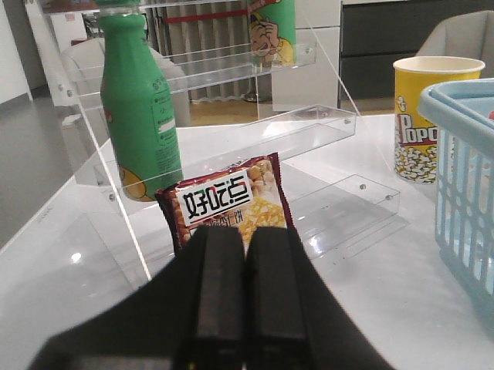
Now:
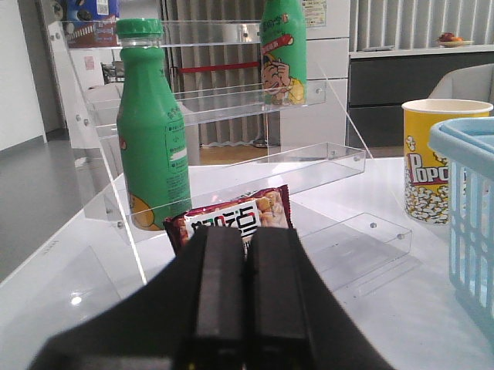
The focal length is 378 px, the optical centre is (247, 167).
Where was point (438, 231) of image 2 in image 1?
[426, 190]
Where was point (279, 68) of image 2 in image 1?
[267, 28]
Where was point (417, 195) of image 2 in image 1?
[406, 155]
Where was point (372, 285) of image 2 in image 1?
[360, 246]
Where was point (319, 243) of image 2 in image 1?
[310, 205]
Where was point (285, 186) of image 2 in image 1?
[276, 153]
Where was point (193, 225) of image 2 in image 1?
[185, 197]
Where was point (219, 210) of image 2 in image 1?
[210, 180]
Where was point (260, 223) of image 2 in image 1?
[251, 193]
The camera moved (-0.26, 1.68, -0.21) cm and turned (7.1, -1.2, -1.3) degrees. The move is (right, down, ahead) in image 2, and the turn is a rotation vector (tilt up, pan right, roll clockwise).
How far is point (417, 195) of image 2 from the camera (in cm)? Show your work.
In image 1: (406, 155)
Lens distortion: small
Corrected for the turn = (406, 155) rotated by (-7.1, 1.2, 1.3) degrees = (416, 206)
Shift in y = 206 - 195 = 11 px
Pixels from centre = 206 - 167 = 39 px
Depth = (focal length * move down - pixels from centre * move ahead) / shift = (378 * 1.68 - 39 * (-0.21)) / 11 = (635.04 - (-8.19)) / 11 = 643.23 / 11 = 58.5 cm
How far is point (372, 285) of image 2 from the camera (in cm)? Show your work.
In image 1: (360, 246)
Lens distortion: small
Corrected for the turn = (360, 246) rotated by (-7.1, 1.2, 1.3) degrees = (370, 300)
Shift in y = 300 - 285 = 15 px
Pixels from centre = 300 - 167 = 133 px
Depth = (focal length * move down - pixels from centre * move ahead) / shift = (378 * 1.68 - 133 * (-0.21)) / 15 = (635.04 - (-27.93)) / 15 = 662.97 / 15 = 44.2 cm
